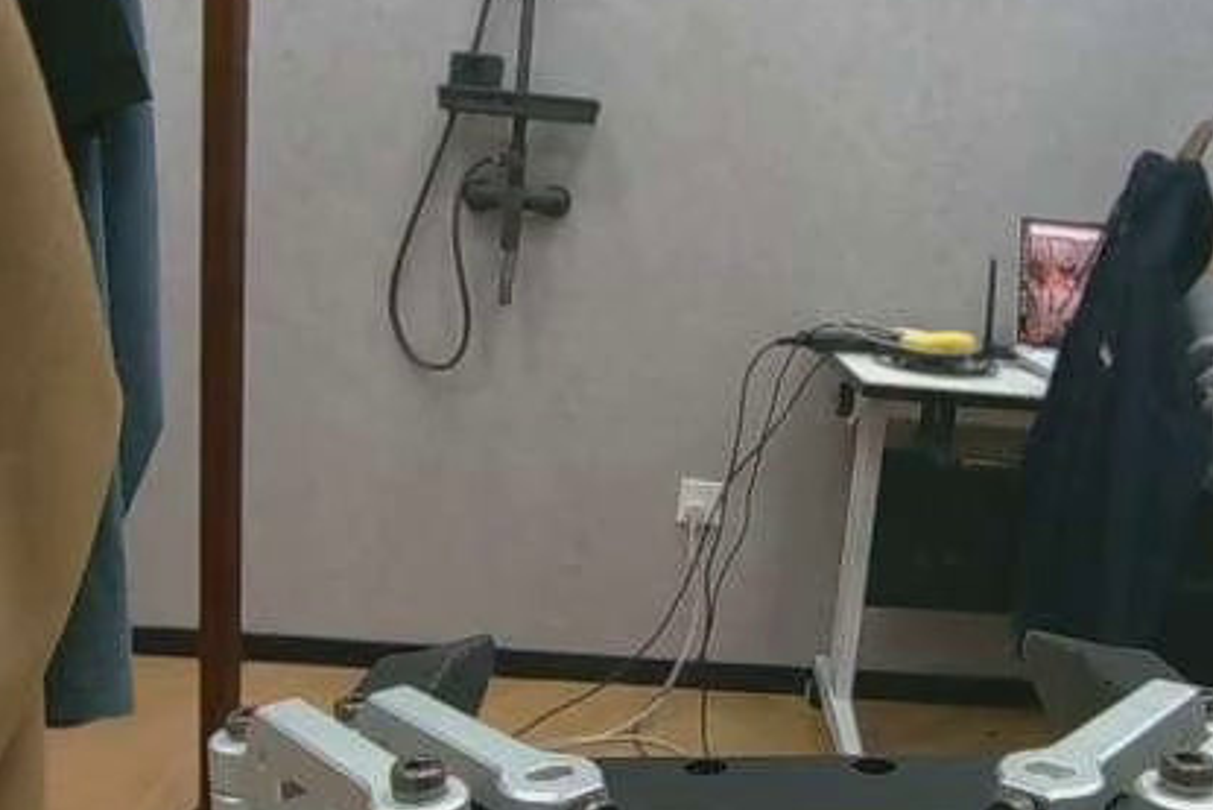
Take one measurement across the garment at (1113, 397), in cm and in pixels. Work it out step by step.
Real size ≈ 18.9 cm
Endpoints: (1052, 379), (1209, 425)
Size in pixels = √((1209 - 1052)² + (425 - 379)²) = 164 px
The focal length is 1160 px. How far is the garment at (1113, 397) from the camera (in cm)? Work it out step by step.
Distance = focal length · real size / size in pixels = 1160 · 18.9 / 164 = 133.7 cm
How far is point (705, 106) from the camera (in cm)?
212.6
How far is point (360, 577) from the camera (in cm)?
224.0
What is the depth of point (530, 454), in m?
2.220
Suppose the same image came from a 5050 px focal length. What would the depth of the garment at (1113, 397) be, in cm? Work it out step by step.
Distance = focal length · real size / size in pixels = 5050 · 18.9 / 164 = 582.0 cm
